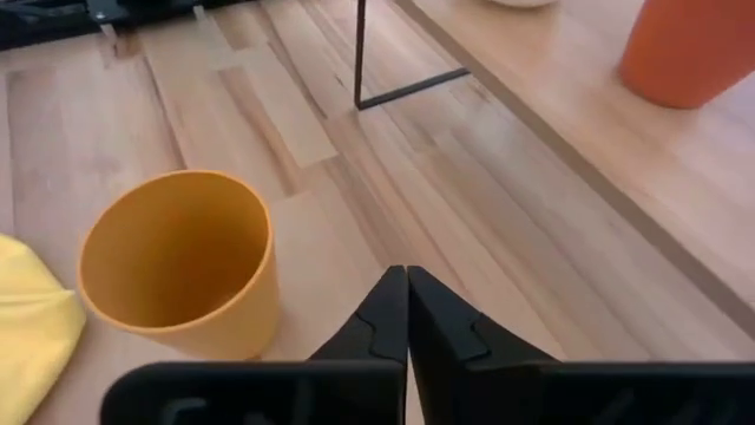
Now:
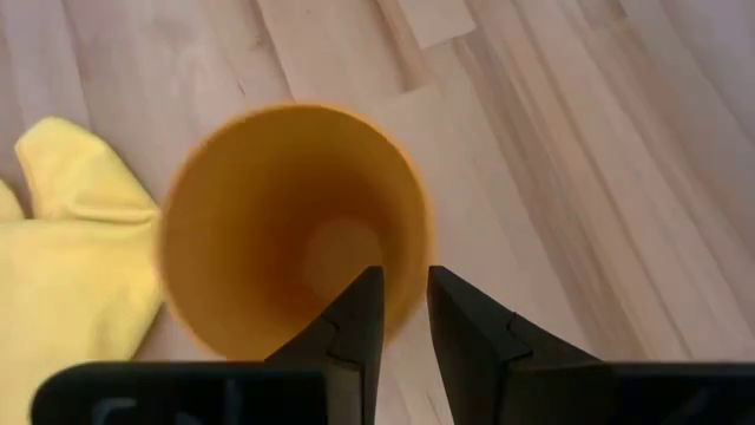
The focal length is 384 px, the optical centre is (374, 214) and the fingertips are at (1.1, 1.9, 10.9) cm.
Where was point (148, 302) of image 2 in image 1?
[42, 375]
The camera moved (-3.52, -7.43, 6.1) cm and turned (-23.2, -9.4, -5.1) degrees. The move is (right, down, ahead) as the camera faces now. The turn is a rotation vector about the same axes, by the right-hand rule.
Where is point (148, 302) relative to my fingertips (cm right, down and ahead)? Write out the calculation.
Same point in image 1: (42, 375)
Lens distortion: small
With the camera's turn undone = (42, 375) rotated by (23.2, 9.4, 5.1) degrees = (150, 181)
Parallax in y = 181 − 302 = -121 px
Pixels from centre = 181 − 214 = -33 px
Depth = (focal length × move down − pixels from centre × move ahead) ÷ parallax = (384 × (-7.43) − (-33) × 6.1) ÷ (-121) = (-2853.12 − (-201.3)) ÷ (-121) = -2651.82 ÷ (-121) = 21.9 cm
Right of the camera = (x − centre x) × depth ÷ focal length = (148 − 374) × 21.9 ÷ 384 = -12.9 cm
Down from the camera = (y − centre y) × depth ÷ focal length = (302 − 214) × 21.9 ÷ 384 = 5.0 cm
Offset = (right, down, depth) − fingertips = (-12.9, 5.0, 21.9) − (1.1, 1.9, 10.9) = (-14.0, 3.1, 11.0) cm
Between the fingers? no
